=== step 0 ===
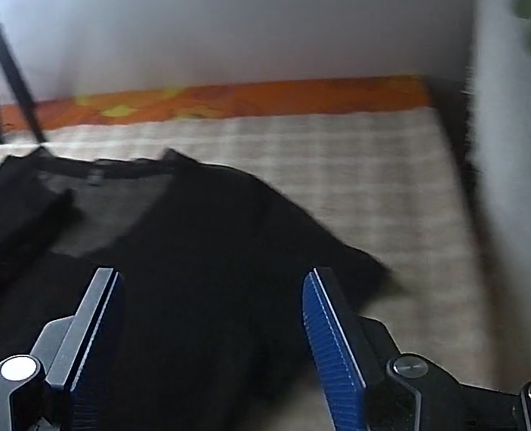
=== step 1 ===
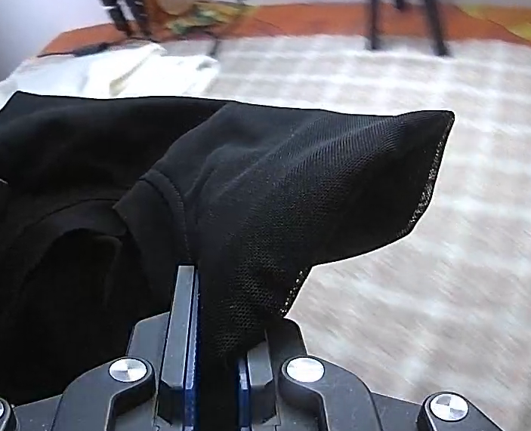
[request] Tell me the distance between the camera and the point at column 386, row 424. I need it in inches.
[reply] 2.9 inches
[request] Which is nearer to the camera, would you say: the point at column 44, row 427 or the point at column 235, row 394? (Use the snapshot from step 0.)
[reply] the point at column 44, row 427
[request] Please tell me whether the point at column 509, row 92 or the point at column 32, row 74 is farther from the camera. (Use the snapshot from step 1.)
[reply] the point at column 32, row 74
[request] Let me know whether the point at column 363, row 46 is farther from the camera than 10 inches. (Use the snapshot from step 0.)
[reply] yes
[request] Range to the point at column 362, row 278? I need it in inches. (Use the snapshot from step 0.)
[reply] 13.3 inches
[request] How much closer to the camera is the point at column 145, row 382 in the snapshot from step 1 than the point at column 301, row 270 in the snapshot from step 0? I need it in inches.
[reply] 10.8 inches
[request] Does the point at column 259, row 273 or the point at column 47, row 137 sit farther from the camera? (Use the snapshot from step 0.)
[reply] the point at column 47, row 137
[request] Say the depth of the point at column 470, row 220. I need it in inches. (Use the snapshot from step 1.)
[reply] 10.9 inches
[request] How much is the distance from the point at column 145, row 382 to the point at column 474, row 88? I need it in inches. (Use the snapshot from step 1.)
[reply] 14.1 inches
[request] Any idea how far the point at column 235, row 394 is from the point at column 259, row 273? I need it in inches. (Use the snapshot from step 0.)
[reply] 4.0 inches
